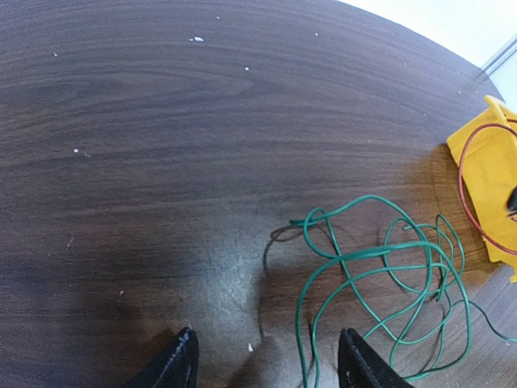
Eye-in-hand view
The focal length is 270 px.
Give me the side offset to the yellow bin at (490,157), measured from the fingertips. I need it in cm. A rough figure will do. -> right: 22
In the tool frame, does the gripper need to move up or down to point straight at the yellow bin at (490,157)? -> up
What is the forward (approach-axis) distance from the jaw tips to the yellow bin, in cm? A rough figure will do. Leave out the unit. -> 14
